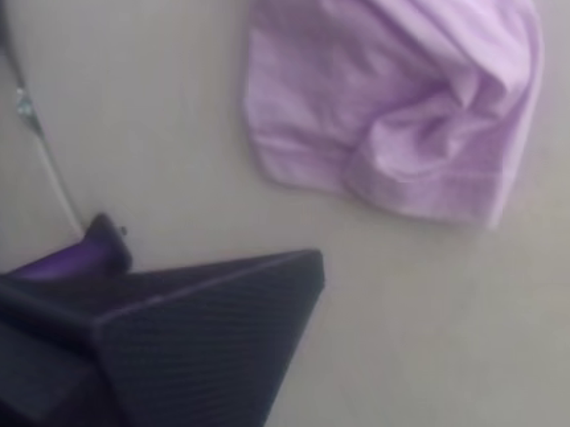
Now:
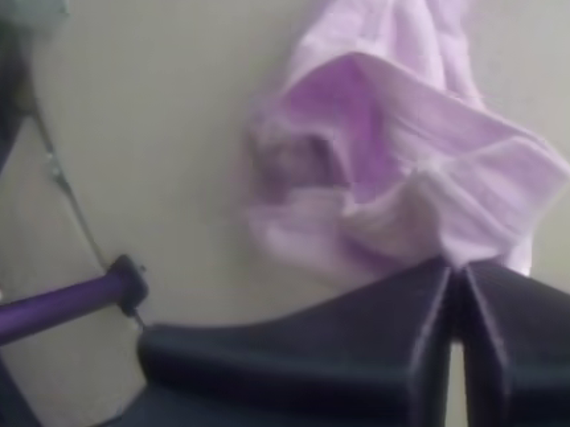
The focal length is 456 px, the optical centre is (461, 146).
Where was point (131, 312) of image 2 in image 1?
hidden
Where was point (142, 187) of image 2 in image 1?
[118, 123]
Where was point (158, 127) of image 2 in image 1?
[136, 40]
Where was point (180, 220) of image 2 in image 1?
[165, 167]
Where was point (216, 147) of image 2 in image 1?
[210, 62]
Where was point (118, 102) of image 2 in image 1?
[91, 13]
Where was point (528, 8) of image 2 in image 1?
out of view
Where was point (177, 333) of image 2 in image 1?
on the gripper
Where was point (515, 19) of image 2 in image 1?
out of view
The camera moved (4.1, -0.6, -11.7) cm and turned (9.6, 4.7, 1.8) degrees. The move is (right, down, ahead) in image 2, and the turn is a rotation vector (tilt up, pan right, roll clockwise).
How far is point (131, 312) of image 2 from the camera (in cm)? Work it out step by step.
Match in image 1: hidden, so can't triangulate
Estimated depth ≈ 33.0 cm
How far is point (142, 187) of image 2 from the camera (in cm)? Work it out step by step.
Match in image 1: (118, 123)
Lens distortion: too large to triangulate
Estimated depth ≈ 33.4 cm
